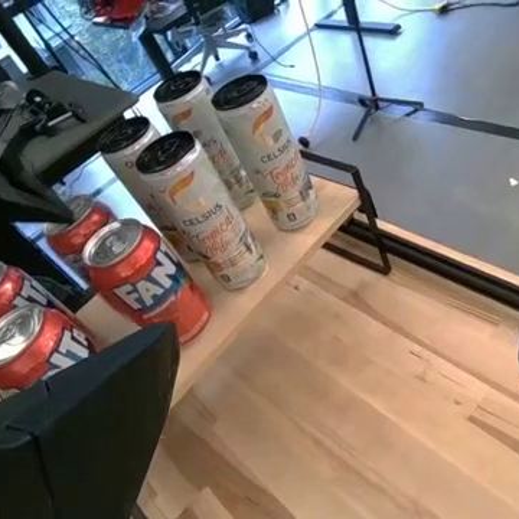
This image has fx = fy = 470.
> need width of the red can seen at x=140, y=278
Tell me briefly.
The red can seen at x=140, y=278 is roughly 65 millimeters across.
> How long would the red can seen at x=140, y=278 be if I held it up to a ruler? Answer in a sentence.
The true length of the red can seen at x=140, y=278, not its pixel size, is 127 millimeters.
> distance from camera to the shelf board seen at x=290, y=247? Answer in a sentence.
Along the camera's viewing axis, the shelf board seen at x=290, y=247 is 497 millimeters out.
